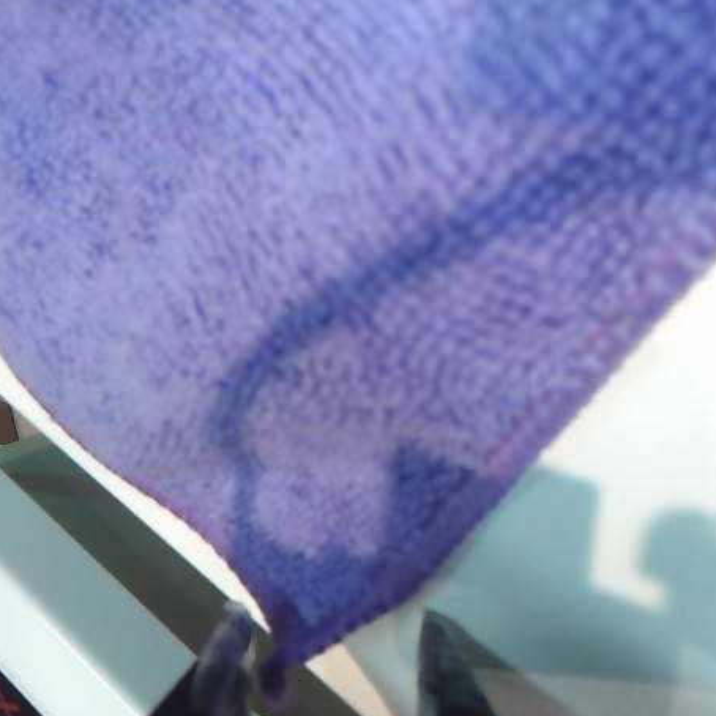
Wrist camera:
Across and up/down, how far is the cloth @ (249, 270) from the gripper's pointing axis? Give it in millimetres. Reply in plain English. In the gripper frame, pointing the fingers straight at the cloth @ (249, 270) calls for a shift of 11mm left and 43mm up.
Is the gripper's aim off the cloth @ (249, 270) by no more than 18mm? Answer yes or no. no
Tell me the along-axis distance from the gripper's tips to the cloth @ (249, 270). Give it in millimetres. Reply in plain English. The fingertips would draw even with the cloth @ (249, 270) after a forward move of 17mm.
